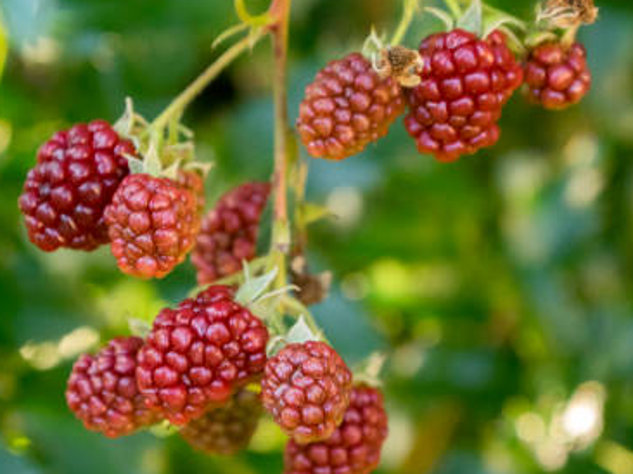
* **nearest to cam (the red unripe blackberry at <199, 353>|the surface at <21, 410>):** The red unripe blackberry at <199, 353>.
* **distance from the berry stem at <282, 137> to the unripe berry at <460, 92>:** 27 mm.
* **farther from camera (the surface at <47, 360> vs the unripe berry at <460, 92>):** The surface at <47, 360>.
* **the surface at <21, 410> → the red unripe blackberry at <199, 353> length:** 130 mm.
* **the berry stem at <282, 137> distance to camera:** 219 mm.
* **the surface at <211, 315> depth:** 209 mm.
* **real distance the surface at <211, 315> to the surface at <47, 360>:** 119 mm.
